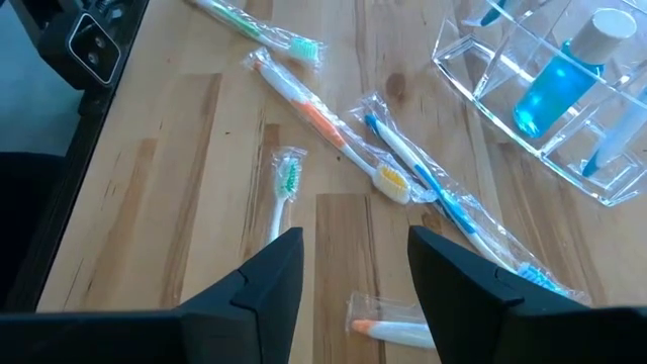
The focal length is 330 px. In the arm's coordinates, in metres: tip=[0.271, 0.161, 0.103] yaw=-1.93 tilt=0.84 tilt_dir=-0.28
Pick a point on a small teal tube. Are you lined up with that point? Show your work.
Small teal tube: at (555, 86)
Going straight down, the gripper lands at: (362, 290)
Error right in the picture ≈ 0.131 m
Error up in the picture ≈ 0.120 m
Picture right, in the arm's axes = (cos(yaw), sin(yaw)) = (cos(-1.93), sin(-1.93)) = (-0.352, -0.936)
Picture up, in the arm's axes = (-sin(yaw), cos(yaw)) = (0.936, -0.352)
Move = error right × picture right + error up × picture up = 0.131 × (-0.352, -0.936) + 0.120 × (0.936, -0.352) = (0.066, -0.165) m
Goal = tip + move = (0.271, 0.161) + (0.066, -0.165) = (0.337, -0.004) m
Distance to move = √(0.066² + (-0.165)²) = 0.178 m
Lined up (within 0.02 m)? 0.178 ≥ 0.02, so no
